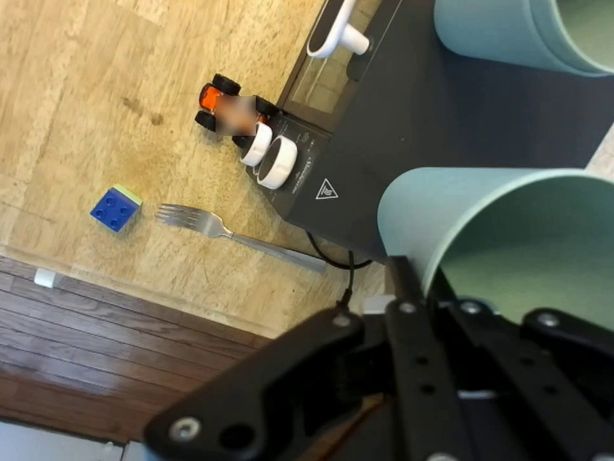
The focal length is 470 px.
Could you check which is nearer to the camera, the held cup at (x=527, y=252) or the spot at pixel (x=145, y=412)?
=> The held cup at (x=527, y=252).
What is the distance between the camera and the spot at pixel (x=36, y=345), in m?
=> 1.481 m.
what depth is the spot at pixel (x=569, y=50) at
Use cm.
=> 19.0 cm.
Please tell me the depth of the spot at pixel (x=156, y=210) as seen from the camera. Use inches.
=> 20.7 in.
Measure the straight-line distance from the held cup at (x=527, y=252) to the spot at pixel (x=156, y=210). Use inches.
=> 16.1 in.
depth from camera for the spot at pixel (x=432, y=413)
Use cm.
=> 7.9 cm.
